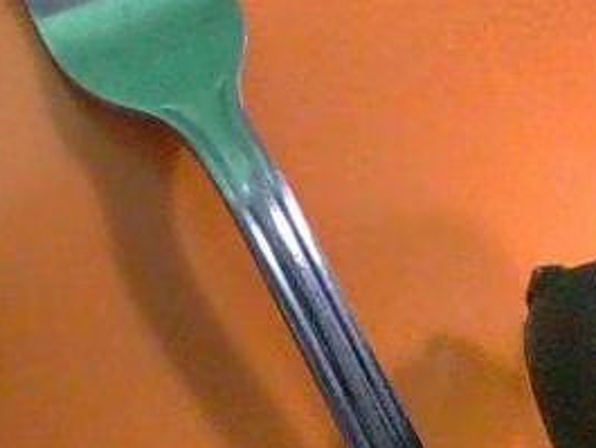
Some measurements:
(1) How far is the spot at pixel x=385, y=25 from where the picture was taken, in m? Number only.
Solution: 0.126
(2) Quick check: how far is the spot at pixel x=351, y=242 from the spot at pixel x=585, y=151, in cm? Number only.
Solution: 3.5
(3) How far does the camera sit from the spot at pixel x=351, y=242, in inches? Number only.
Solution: 4.5
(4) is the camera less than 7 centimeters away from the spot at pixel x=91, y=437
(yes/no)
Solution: no
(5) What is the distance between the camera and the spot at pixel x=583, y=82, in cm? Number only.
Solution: 12.9
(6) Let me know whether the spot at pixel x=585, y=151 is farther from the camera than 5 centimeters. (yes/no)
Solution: yes
